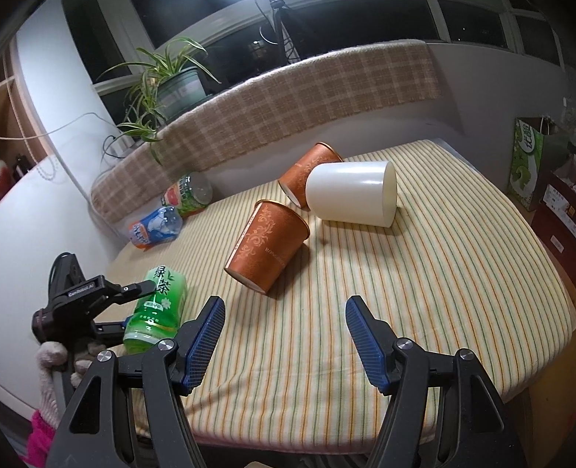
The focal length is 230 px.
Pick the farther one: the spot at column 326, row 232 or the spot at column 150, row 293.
The spot at column 326, row 232.
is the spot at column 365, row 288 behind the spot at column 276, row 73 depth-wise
Nope.
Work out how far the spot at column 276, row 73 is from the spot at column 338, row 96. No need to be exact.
12 cm.
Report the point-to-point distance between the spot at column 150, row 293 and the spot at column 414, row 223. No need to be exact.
31 cm.
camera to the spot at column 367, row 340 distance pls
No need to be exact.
8 cm.
